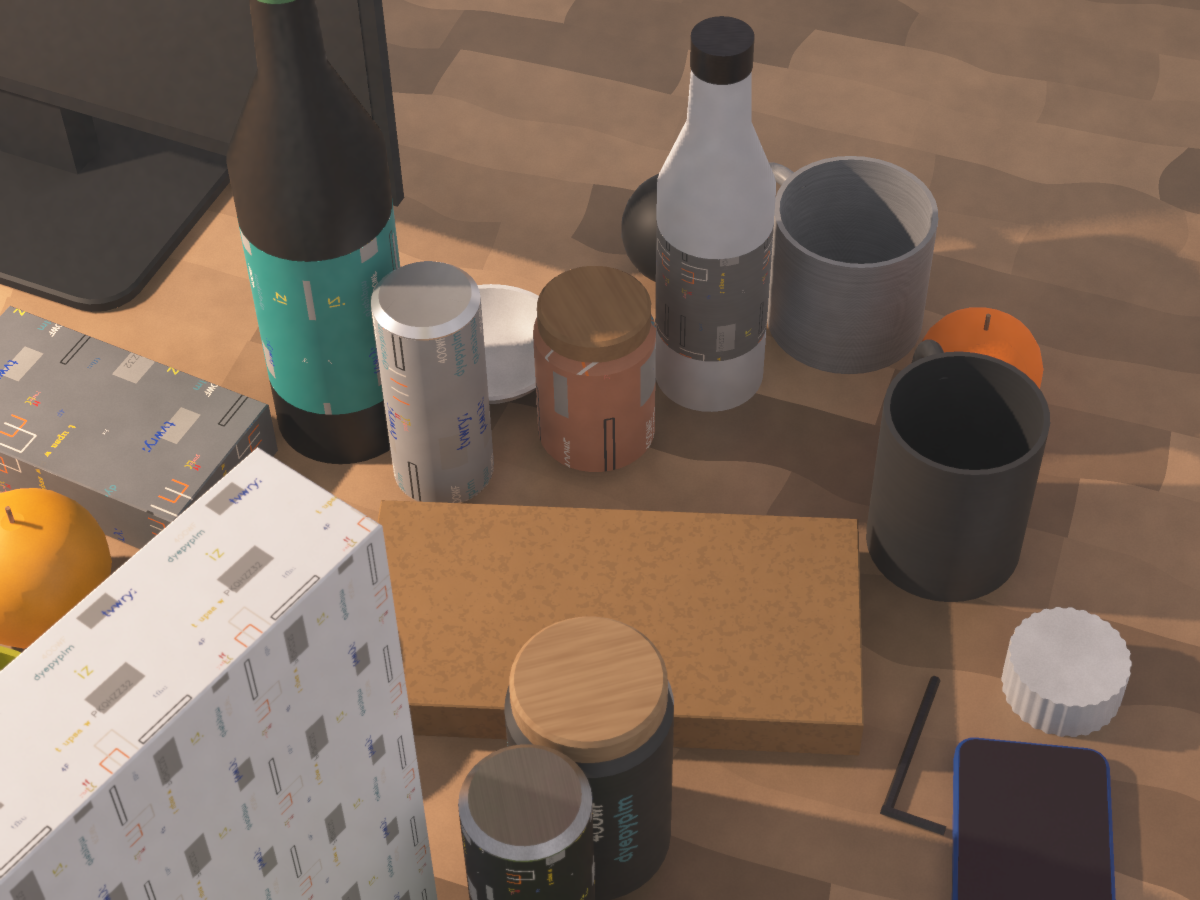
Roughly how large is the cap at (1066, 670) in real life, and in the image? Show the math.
Actual size ≈ 6.3 cm
Edge pixels: (1051, 733), (1082, 610)
Size in the image = √((1082 - 1051)² + (733 - 610)²) = 127 px
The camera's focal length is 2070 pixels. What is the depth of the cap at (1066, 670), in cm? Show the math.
Depth = focal length × actual size / size in the image = 2070 × 6.3 / 127 = 102.7 cm
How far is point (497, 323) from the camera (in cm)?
116.1
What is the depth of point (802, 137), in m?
1.27
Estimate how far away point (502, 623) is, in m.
1.00
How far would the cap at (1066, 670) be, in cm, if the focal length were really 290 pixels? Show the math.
Depth = focal length × actual size / size in the image = 290 × 6.3 / 127 = 14.4 cm
